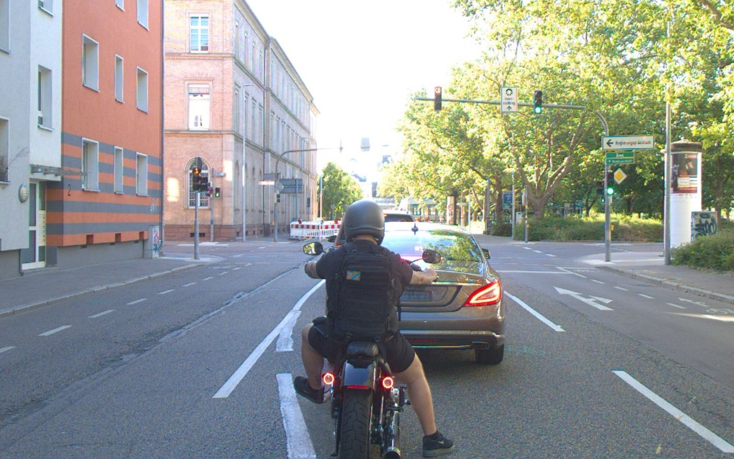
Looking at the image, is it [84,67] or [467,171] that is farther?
[467,171]

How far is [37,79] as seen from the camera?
2055cm

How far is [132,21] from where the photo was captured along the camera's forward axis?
27.8 m

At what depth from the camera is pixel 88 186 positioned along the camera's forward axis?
24.8 m

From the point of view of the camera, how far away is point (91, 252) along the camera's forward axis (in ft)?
81.0

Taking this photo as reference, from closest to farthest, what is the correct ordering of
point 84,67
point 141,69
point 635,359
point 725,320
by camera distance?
point 635,359 < point 725,320 < point 84,67 < point 141,69

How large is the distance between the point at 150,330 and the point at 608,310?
7476 mm

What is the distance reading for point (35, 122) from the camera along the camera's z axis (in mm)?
20553

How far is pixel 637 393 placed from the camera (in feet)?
24.4

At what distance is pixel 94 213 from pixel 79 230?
1.28m

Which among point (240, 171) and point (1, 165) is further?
point (240, 171)

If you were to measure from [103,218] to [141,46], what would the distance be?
6.74m

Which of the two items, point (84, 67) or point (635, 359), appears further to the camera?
point (84, 67)

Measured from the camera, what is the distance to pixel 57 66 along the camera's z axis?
21818mm

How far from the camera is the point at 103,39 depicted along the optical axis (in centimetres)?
2509

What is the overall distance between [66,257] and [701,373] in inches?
721

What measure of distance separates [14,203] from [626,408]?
16.0 metres

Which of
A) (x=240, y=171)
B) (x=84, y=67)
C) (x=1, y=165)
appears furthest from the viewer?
(x=240, y=171)

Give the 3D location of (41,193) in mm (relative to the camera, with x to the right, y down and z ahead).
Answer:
(-8263, -890, 21837)

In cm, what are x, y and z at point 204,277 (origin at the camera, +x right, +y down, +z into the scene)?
(-423, 119, 2219)

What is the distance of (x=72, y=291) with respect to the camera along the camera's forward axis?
1731 cm

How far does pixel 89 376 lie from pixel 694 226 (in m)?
22.7

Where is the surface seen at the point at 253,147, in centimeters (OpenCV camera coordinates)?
(-742, -510, 5542)
